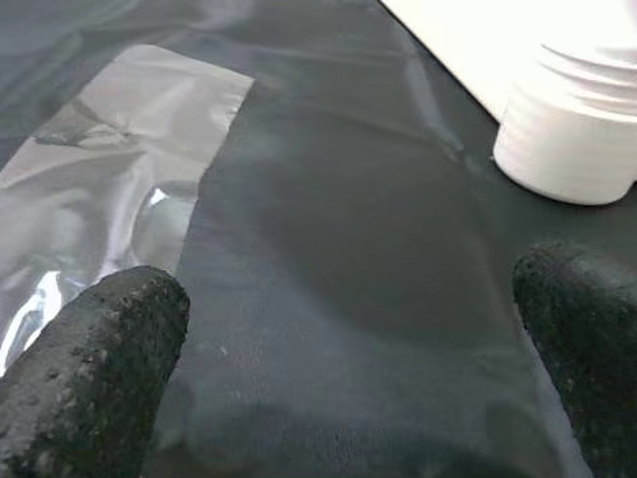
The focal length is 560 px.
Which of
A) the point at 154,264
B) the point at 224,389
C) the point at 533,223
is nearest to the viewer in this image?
the point at 224,389

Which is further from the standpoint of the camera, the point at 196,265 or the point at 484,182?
the point at 484,182

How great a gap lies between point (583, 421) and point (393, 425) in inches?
2.40

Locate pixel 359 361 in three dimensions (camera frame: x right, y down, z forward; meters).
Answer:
(0.011, 0.033, 0.150)

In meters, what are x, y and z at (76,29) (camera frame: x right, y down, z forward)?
(-0.143, -0.125, 0.321)

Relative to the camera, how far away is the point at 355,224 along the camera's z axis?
0.653ft

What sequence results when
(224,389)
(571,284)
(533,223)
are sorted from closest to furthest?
1. (571,284)
2. (224,389)
3. (533,223)

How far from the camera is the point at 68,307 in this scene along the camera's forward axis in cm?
7.8

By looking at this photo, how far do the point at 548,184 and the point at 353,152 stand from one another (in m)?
0.082

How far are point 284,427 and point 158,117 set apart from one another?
157 mm

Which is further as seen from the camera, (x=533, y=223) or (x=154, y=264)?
(x=533, y=223)

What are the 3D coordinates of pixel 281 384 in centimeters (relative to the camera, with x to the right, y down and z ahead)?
(-0.9, 3.7, 14.1)

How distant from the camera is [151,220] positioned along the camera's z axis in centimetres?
18.5

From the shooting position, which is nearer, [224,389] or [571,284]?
[571,284]

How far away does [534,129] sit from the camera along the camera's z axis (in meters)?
0.214

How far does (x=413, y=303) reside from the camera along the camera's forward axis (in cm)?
17.1

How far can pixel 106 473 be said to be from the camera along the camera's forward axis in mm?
68

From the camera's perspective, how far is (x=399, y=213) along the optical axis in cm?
20.9

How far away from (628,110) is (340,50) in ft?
0.636

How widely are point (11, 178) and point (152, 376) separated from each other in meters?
0.143

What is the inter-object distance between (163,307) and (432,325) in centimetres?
9.6

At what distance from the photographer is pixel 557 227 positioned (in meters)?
0.217

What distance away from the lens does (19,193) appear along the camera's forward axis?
187 mm
